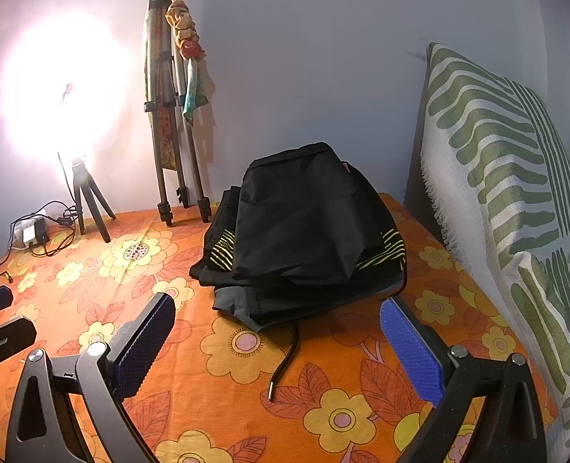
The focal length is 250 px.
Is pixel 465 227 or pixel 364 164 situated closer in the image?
pixel 465 227

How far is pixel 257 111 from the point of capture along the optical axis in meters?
0.472

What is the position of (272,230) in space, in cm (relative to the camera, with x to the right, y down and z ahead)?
(-1.6, -0.2, 31.7)

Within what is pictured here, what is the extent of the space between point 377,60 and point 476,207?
1.220 feet

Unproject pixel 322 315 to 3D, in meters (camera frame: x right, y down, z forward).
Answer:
(0.046, 0.103, 0.292)

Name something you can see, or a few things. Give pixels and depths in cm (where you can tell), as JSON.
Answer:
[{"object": "green-striped pillow", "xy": [518, 197]}, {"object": "black drawstring", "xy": [284, 363], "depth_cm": 23.6}, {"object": "orange flowered bedsheet", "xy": [234, 375], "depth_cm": 22.3}]

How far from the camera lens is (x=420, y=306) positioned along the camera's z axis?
11.51 inches

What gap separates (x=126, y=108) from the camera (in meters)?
0.412

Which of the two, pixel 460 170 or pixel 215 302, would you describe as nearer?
pixel 215 302

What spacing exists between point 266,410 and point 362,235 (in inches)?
7.92

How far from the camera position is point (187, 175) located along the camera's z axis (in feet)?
1.715

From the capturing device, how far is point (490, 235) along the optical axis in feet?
1.128

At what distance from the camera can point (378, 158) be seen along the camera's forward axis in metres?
0.564

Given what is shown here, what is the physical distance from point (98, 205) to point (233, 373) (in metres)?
0.564

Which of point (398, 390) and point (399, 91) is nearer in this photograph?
point (398, 390)

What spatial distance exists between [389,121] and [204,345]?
0.577 metres

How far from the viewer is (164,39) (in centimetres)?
30.8

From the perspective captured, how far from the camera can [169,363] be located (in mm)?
228
